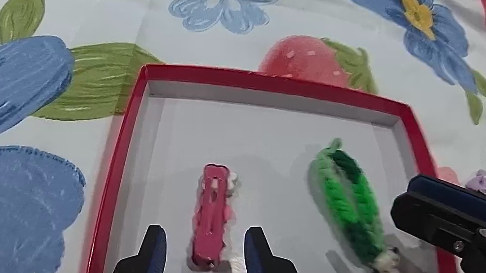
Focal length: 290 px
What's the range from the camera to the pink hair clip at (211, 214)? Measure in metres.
approximately 0.153 metres

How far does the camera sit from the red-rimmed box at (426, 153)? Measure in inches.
approximately 6.7 inches

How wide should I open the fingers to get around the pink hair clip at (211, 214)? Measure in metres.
approximately 0.019 metres

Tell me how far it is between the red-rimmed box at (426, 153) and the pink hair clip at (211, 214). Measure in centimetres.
approximately 16.5 centimetres

